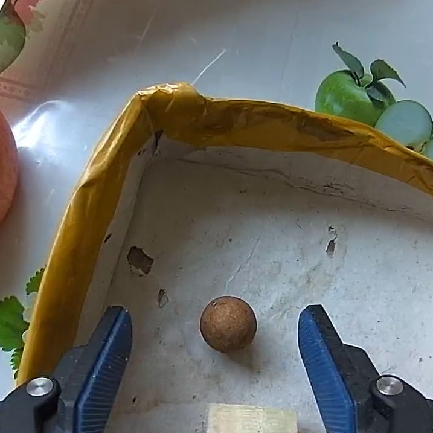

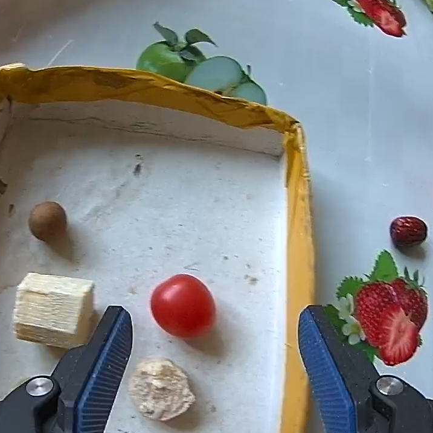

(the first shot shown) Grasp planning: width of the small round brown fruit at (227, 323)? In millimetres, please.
21 mm
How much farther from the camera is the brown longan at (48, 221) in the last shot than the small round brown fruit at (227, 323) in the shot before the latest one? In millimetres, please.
45 mm
